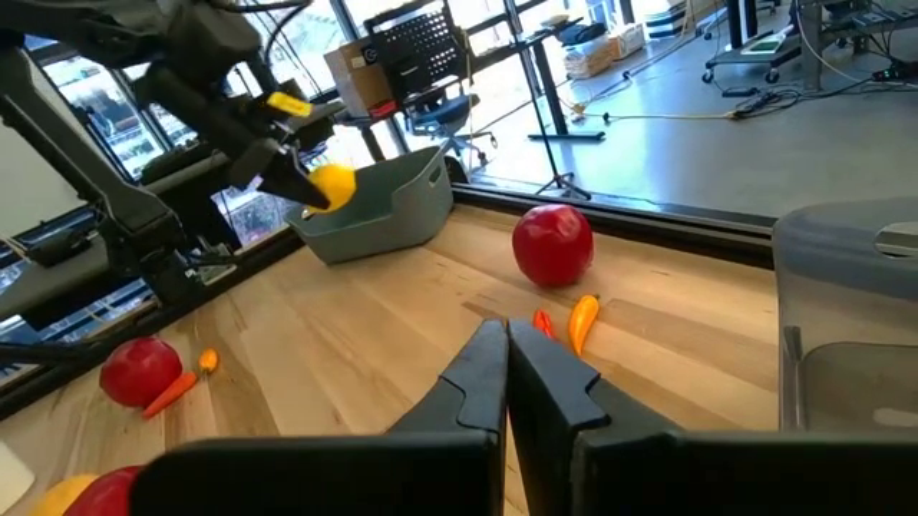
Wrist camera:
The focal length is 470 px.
In the camera view, does sliding the yellow fruit seen at <333, 178> away from the red fruit seen at <552, 235> mean moving it left or right?
A) right B) left
Answer:
B) left
If this photo were rotated 180 degrees, which side of the red fruit seen at <552, 235> would the yellow fruit seen at <333, 178> be on: right or left?
A) right B) left
Answer:
A) right
